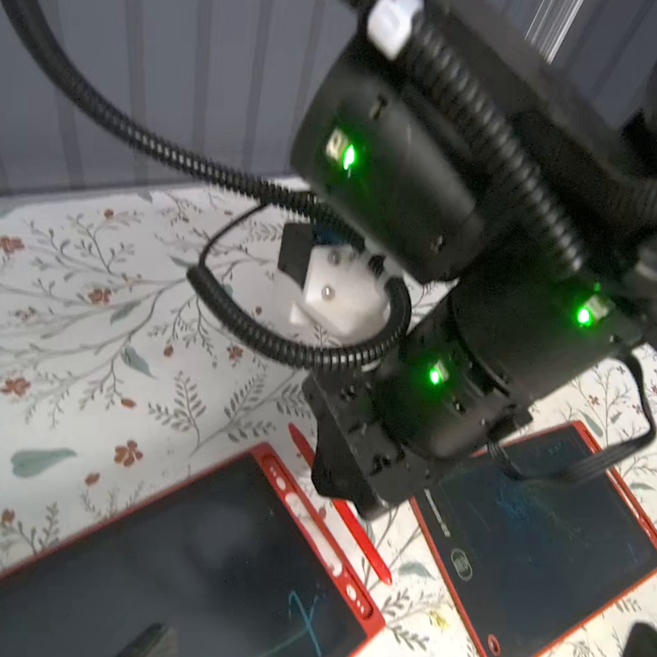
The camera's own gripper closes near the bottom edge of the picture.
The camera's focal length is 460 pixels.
Sideways move to line up with the red stylus, please.
A: 0.076 meters left B: 0.076 meters right
A
Along the gripper's pointing direction, would the red stylus lie beyond a 0.55 meters advance?
A: No B: Yes
A
